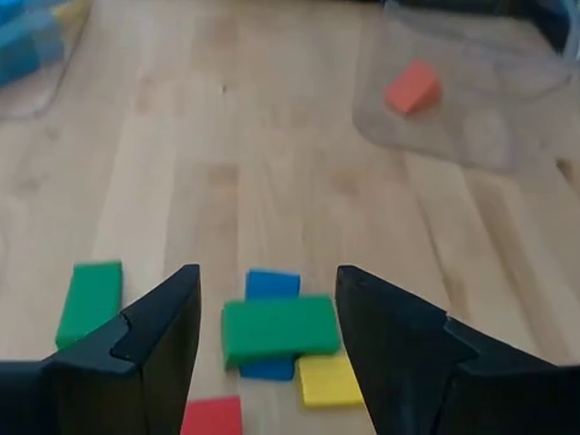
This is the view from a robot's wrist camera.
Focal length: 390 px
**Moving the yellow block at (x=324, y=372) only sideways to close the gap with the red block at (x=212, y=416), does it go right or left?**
left

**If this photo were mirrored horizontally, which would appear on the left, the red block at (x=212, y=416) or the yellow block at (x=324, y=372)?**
the yellow block

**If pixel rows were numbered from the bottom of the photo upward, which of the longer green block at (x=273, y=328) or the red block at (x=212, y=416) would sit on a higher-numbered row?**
the longer green block

